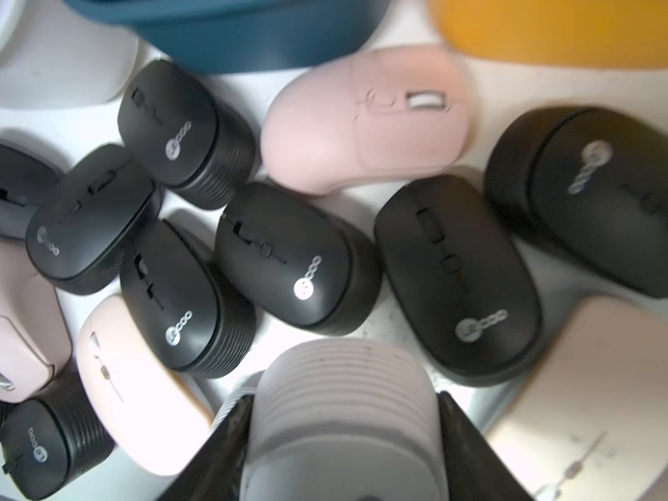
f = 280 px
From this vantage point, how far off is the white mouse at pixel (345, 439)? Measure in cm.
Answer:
That's 6.5 cm.
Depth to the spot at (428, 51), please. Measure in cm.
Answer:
12.2 cm from the camera.
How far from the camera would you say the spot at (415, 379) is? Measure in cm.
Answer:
Estimated at 7.9 cm.
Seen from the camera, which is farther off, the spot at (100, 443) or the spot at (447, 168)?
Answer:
The spot at (100, 443) is farther.
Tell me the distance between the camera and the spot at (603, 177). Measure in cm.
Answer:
It's about 10.6 cm away.
